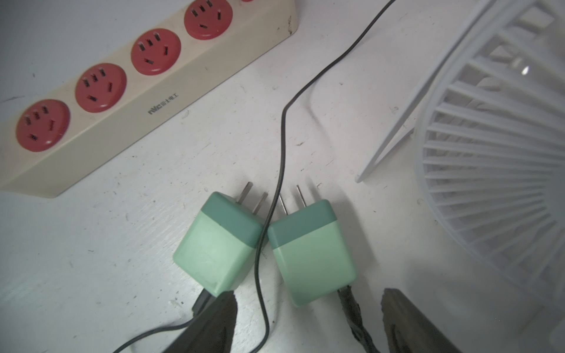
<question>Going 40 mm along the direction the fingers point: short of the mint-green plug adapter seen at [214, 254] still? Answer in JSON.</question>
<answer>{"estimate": false}</answer>
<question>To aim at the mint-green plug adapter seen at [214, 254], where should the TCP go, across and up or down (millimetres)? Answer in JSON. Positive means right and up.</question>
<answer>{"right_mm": -47, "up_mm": 4}</answer>
